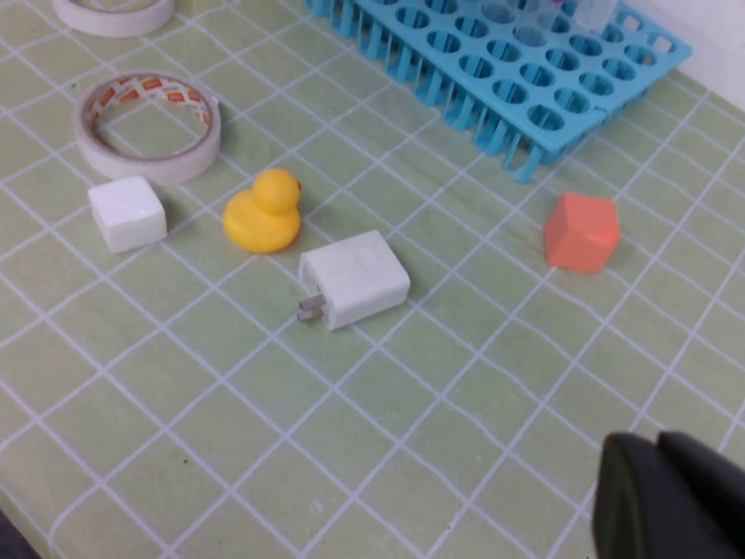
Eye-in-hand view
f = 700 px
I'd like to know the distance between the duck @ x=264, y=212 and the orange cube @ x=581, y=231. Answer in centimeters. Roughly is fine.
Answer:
~21 centimeters
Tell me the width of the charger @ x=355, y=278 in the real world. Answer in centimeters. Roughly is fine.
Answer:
~6 centimeters
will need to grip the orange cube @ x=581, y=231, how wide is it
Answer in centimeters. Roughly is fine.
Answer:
~5 centimeters
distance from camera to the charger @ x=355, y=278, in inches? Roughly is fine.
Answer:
~16 inches
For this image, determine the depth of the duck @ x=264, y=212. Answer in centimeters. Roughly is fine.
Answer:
~44 centimeters
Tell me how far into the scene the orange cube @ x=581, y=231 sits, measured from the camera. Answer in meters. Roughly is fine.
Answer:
~0.46 meters
